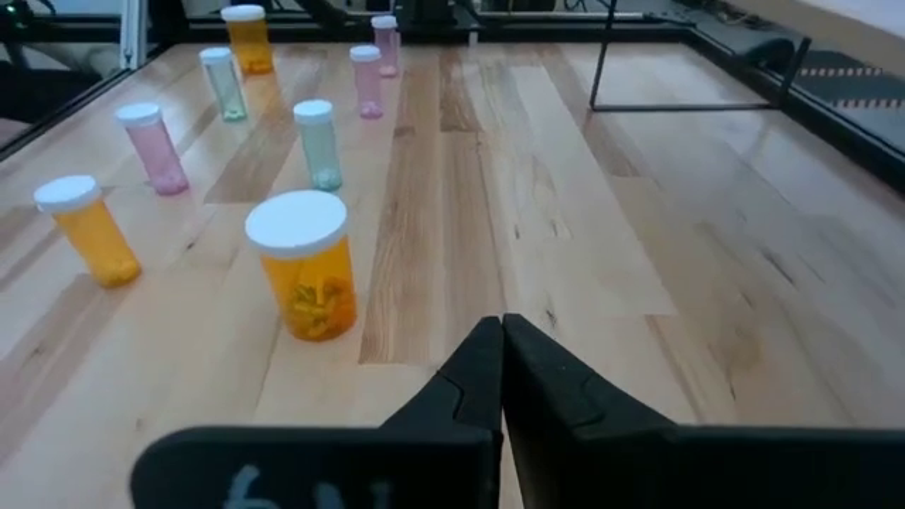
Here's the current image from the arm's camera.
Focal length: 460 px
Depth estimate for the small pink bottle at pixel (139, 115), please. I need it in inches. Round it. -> Roughly 12 inches.
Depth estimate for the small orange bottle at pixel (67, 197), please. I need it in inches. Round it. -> Roughly 9 inches.
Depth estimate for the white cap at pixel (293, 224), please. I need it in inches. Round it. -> Roughly 8 inches.
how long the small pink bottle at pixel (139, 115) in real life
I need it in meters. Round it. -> Estimated 0.07 meters.
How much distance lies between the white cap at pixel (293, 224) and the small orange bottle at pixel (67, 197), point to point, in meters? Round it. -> Straight line: 0.13 meters.
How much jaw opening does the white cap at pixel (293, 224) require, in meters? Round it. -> It's about 0.04 meters across.
